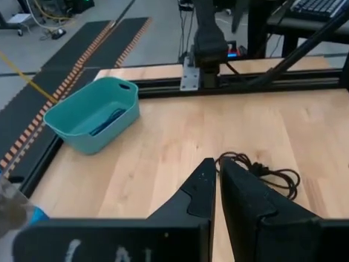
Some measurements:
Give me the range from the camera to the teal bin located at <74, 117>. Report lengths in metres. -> It's 0.601 m away.
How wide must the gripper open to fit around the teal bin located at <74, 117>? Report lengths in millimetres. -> 212 mm or so.
